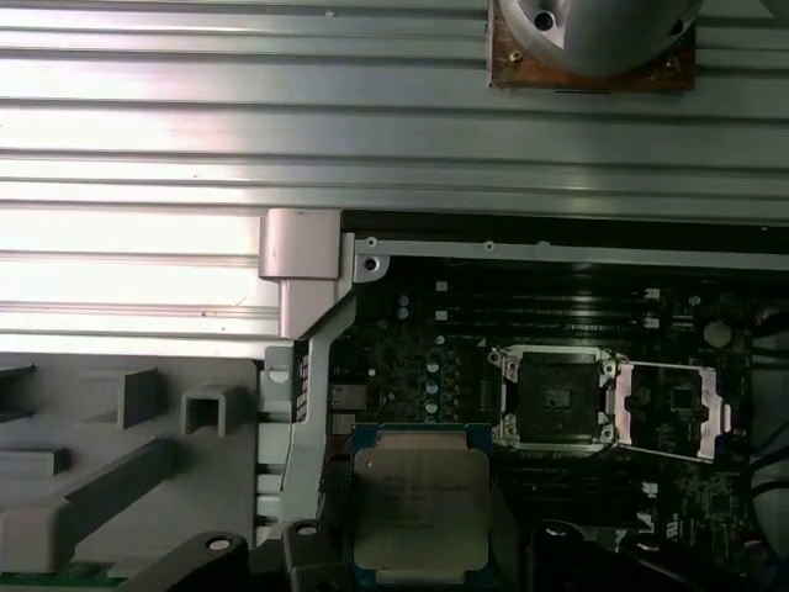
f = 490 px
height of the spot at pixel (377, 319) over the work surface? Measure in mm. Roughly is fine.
20 millimetres

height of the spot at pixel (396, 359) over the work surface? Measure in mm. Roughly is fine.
19 millimetres

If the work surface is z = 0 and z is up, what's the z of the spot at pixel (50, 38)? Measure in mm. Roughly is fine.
0 millimetres

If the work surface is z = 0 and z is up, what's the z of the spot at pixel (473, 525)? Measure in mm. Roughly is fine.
222 millimetres

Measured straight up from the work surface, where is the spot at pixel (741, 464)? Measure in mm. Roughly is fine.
17 millimetres

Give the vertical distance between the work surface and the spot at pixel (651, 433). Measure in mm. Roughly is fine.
18 millimetres

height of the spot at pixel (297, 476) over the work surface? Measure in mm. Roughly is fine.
165 millimetres

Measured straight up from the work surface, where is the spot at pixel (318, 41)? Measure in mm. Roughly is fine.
0 millimetres

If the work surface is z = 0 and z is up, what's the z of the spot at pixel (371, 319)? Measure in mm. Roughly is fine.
19 millimetres

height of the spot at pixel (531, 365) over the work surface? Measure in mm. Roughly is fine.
21 millimetres

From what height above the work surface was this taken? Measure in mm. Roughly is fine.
375 millimetres

